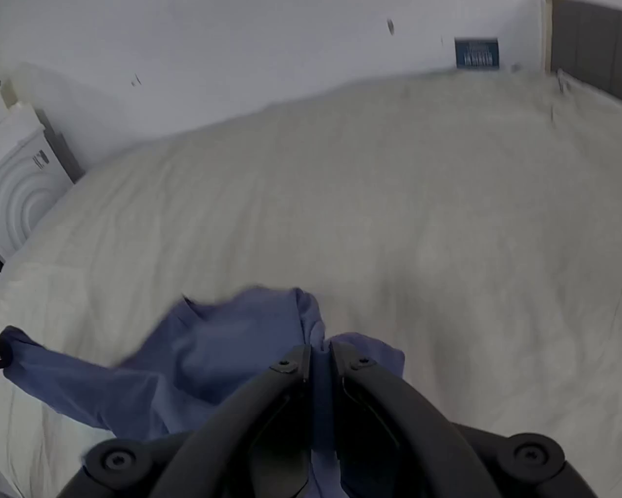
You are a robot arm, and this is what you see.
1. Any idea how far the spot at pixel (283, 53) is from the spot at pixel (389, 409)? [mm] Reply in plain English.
The real-world distance between the spot at pixel (283, 53) and the spot at pixel (389, 409) is approximately 988 millimeters.
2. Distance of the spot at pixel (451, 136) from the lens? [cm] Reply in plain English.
Seen from the camera, the spot at pixel (451, 136) lies at a depth of 42.2 centimeters.
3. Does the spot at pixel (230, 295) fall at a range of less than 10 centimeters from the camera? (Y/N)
N
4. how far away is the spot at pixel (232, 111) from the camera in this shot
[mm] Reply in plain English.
The estimated depth of the spot at pixel (232, 111) from the camera is 926 millimeters.
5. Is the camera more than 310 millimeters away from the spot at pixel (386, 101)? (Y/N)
Y
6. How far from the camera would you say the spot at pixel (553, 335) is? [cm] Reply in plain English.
The depth of the spot at pixel (553, 335) is 18.2 centimeters.
